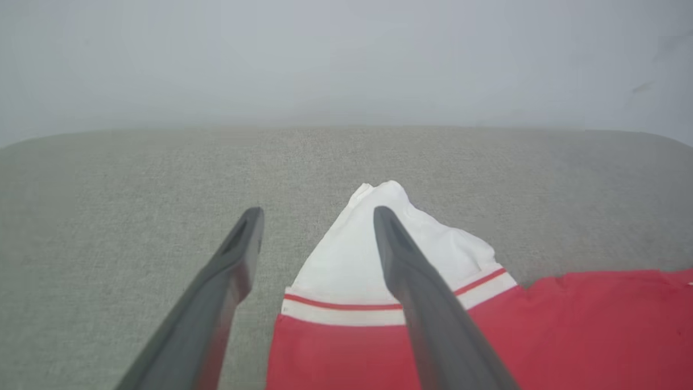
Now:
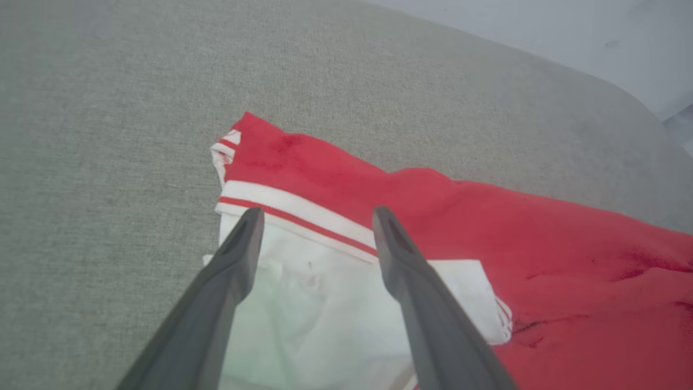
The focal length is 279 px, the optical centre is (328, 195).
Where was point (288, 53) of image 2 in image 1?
[303, 253]
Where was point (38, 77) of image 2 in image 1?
[55, 364]
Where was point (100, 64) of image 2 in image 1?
[114, 331]
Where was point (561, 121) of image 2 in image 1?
[619, 245]
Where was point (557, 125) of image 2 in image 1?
[616, 253]
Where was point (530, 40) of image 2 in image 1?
[548, 107]
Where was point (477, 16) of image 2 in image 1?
[486, 99]
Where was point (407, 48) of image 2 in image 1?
[426, 196]
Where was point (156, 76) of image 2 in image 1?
hidden
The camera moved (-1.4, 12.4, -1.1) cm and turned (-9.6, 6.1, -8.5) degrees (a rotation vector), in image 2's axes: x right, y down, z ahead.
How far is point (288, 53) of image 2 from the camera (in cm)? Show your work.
Match in image 1: (303, 253)
Lens distortion: small
With the camera's turn undone = (303, 253) rotated by (9.6, -6.1, 8.5) degrees = (269, 200)
Disparity in y = 200 − 53 = 147 px
Pixels from centre = 200 − 195 = 5 px
Depth = (focal length × move down − pixels from centre × move ahead) / disparity = (279 × 12.4 − 5 × (-1.1)) / 147 = (3459.6 − (-5.5)) / 147 = 3465.1 / 147 = 23.6 cm
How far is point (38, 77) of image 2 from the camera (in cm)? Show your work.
Match in image 1: (55, 364)
Lens distortion: too large to triangulate
Depth ≈ 16.3 cm
